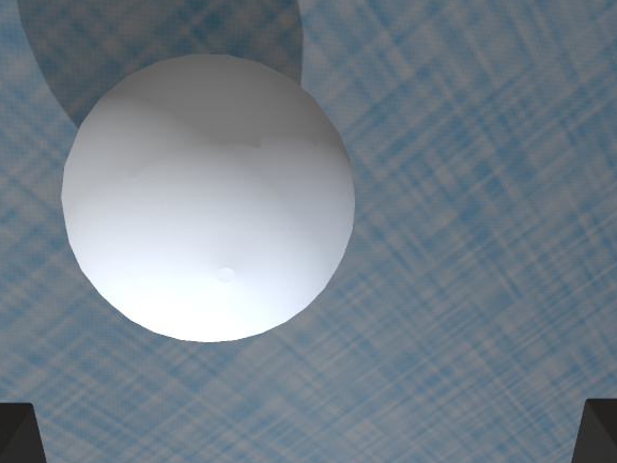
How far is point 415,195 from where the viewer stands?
19.1 centimetres

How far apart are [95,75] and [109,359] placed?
9.4cm

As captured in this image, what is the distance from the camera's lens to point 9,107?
0.507 ft

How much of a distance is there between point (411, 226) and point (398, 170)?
21mm

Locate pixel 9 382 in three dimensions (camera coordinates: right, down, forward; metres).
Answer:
(-0.097, 0.049, 0.195)

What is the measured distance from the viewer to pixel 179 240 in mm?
110

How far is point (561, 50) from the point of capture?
0.177 meters

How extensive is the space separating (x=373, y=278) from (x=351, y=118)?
0.192 feet

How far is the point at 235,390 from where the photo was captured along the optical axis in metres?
0.216

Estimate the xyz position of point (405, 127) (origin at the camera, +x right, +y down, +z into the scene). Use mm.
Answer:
(30, -31, 179)

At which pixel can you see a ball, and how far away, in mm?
(207,198), 109 mm

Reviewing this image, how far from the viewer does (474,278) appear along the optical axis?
21.3 cm

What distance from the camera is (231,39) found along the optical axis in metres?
0.157

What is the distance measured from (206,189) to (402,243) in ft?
0.343

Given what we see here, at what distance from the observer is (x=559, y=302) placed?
0.746 ft
